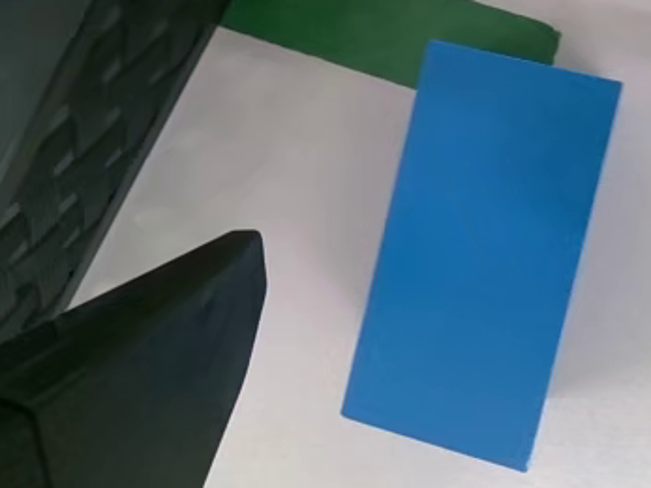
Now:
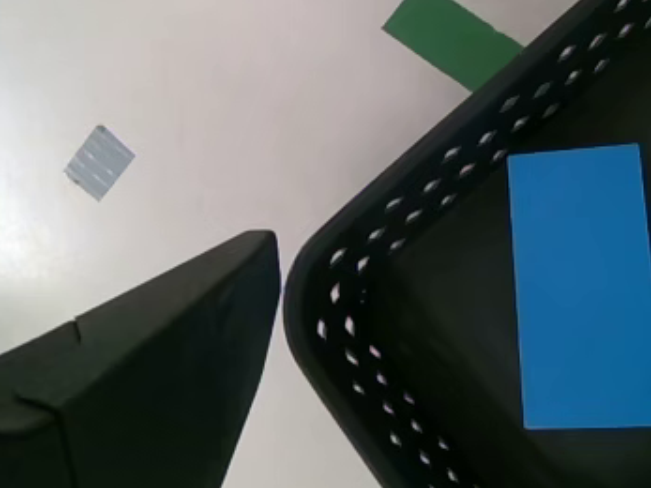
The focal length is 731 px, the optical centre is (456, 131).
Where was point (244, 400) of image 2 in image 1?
on the gripper
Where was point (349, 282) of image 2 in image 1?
out of view
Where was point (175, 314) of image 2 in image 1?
on the gripper
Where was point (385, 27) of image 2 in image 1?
out of view
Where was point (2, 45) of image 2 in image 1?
out of view
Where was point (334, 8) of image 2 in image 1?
out of view
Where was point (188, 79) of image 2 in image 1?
out of view
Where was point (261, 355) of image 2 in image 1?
on the gripper
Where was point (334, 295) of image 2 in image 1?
out of view
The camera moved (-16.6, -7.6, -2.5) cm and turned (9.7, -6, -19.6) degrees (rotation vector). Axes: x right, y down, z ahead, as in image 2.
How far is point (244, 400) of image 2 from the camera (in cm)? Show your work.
Match in image 1: it moves with the camera, so can't triangulate
Estimated depth ≈ 9.4 cm
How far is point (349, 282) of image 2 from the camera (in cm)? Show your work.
Match in image 1: out of view, so can't triangulate
Estimated depth ≈ 24.3 cm
